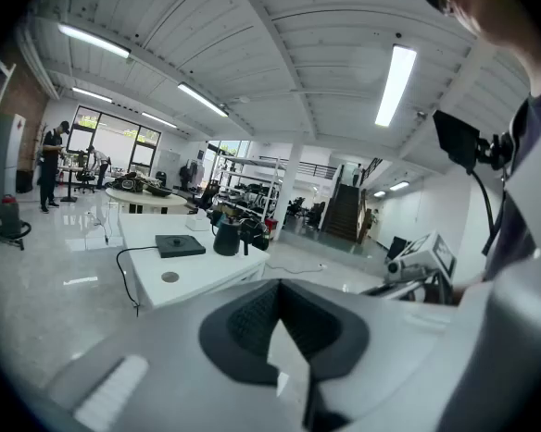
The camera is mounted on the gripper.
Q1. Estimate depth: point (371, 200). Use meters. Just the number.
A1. 4.86

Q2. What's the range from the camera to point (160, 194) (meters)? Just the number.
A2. 1.46

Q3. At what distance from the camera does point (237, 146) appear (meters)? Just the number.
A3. 5.20

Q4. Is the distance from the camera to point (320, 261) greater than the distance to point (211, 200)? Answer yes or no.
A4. no

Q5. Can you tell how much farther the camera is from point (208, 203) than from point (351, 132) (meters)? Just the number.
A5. 0.96

